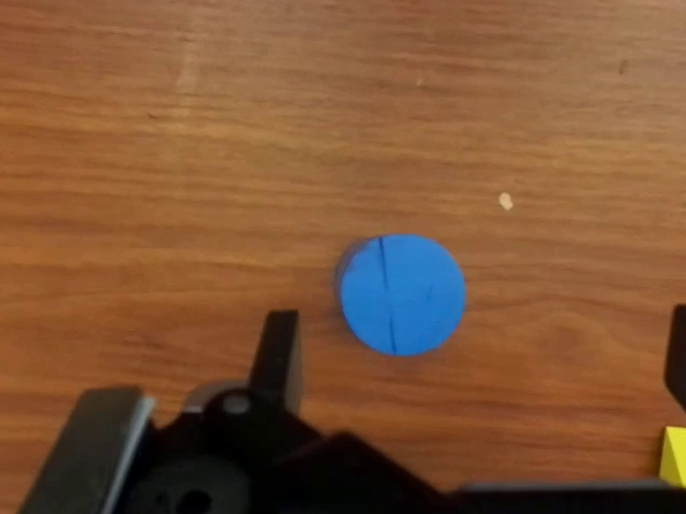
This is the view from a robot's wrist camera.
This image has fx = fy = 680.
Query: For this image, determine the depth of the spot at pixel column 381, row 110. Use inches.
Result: about 9.2 inches
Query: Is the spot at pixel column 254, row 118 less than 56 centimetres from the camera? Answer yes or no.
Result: yes
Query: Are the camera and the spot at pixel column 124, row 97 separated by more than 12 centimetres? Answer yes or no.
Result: yes
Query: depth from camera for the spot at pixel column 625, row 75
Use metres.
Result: about 0.232 metres
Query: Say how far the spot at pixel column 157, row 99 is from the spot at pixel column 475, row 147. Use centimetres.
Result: about 10.9 centimetres
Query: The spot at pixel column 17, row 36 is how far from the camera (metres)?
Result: about 0.232 metres
